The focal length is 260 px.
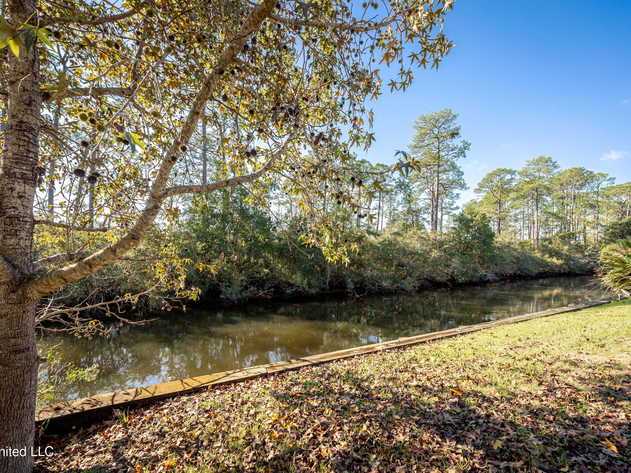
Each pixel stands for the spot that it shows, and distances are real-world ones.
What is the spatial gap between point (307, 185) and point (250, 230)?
31.9ft

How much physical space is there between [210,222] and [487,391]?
1163 centimetres

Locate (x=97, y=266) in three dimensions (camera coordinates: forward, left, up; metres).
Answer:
(2.08, 1.80, -0.25)

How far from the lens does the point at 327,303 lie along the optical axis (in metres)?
13.4

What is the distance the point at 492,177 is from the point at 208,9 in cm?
3883

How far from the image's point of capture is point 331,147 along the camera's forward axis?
98.6 inches

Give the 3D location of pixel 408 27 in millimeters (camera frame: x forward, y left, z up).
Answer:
(2259, -817, 1841)

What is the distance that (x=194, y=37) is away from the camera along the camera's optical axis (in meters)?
2.70

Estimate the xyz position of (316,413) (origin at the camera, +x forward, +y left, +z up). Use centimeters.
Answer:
(286, 0, -198)

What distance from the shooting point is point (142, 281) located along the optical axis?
9077mm

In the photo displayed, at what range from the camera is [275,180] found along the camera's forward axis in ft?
12.5

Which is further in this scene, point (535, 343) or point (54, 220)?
point (535, 343)

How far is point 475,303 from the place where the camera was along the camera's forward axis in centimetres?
1293

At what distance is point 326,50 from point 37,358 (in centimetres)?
434

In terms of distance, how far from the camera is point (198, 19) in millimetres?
2771

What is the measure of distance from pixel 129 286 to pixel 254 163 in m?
9.23

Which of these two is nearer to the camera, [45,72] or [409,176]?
[409,176]

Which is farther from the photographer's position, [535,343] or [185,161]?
[535,343]

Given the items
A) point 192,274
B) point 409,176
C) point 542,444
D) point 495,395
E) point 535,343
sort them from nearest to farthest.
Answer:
point 409,176, point 542,444, point 495,395, point 535,343, point 192,274

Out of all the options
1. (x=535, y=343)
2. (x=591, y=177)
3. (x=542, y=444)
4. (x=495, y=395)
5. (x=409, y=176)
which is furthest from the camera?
(x=591, y=177)

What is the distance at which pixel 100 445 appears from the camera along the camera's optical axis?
2.54m

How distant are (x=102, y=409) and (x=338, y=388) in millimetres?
2895

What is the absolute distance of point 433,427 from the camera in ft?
8.29
